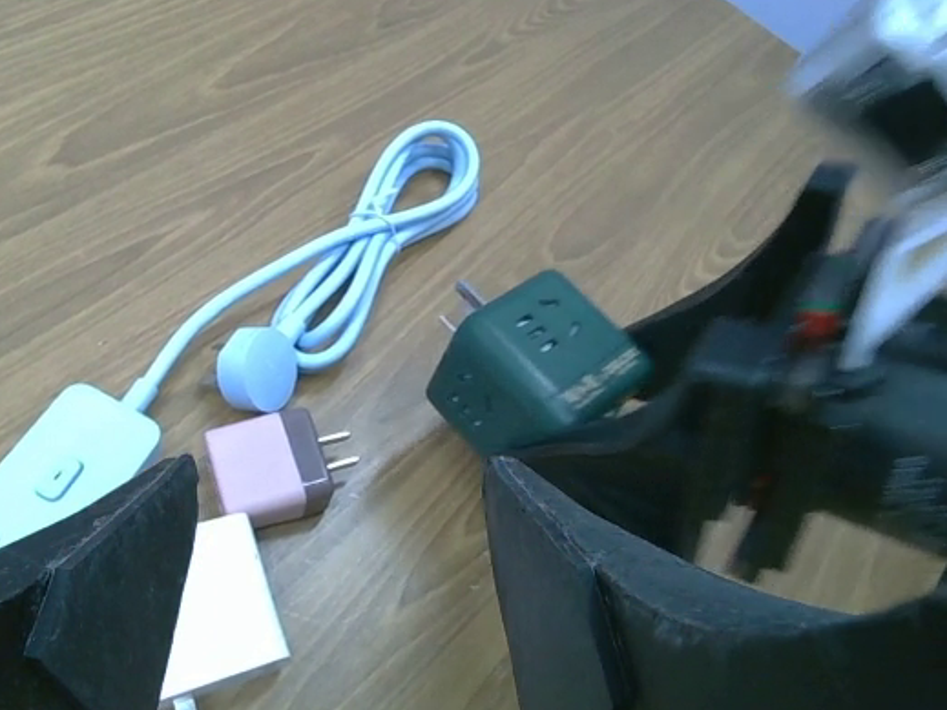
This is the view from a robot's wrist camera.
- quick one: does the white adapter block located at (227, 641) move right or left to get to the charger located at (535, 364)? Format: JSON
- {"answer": "right"}
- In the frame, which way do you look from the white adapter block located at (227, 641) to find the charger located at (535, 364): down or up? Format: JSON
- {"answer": "up"}
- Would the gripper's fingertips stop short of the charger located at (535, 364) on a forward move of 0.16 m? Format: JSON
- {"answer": false}
